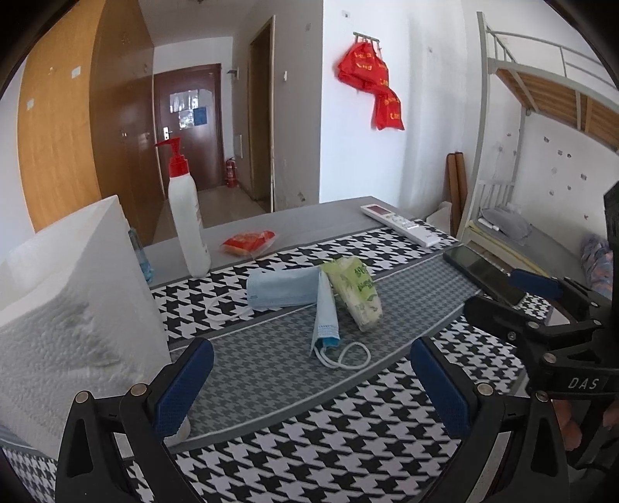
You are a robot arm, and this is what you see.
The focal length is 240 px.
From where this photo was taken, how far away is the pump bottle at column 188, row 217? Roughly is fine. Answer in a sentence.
The depth at the pump bottle at column 188, row 217 is 27 cm.
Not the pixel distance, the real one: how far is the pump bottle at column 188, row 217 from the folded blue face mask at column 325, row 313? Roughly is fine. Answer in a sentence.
Taking depth into account, the pump bottle at column 188, row 217 and the folded blue face mask at column 325, row 313 are 21 cm apart.
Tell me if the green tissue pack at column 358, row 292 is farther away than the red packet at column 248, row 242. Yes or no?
no
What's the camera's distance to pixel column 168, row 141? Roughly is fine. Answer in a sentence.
The z-distance from the camera to pixel column 168, row 141 is 22 cm.
